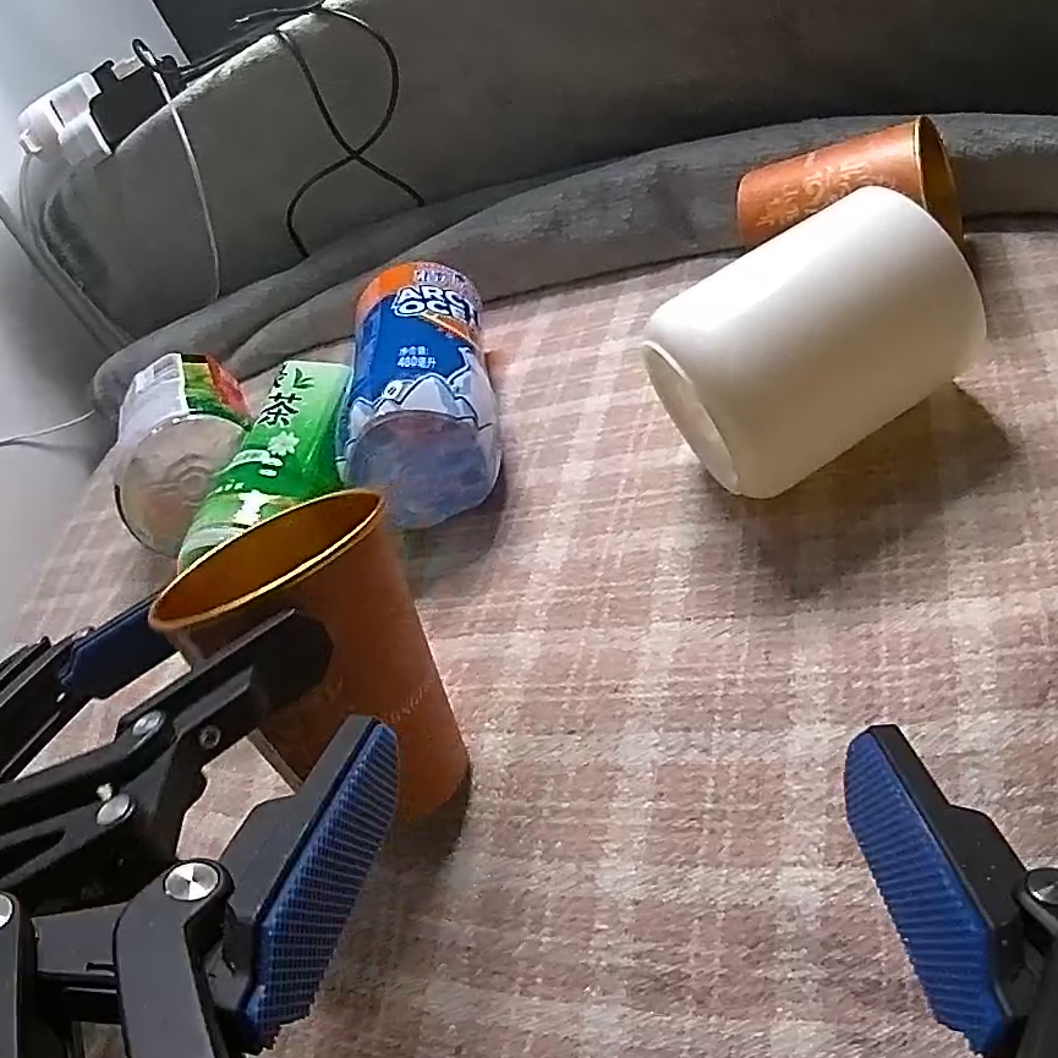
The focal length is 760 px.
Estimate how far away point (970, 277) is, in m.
0.20
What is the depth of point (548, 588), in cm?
25.8
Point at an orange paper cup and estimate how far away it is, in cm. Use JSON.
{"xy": [905, 158], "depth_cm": 23.7}
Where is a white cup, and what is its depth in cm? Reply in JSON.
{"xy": [804, 346], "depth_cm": 20.1}
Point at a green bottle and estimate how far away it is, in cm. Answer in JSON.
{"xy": [280, 467], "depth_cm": 27.7}
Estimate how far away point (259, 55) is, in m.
0.34
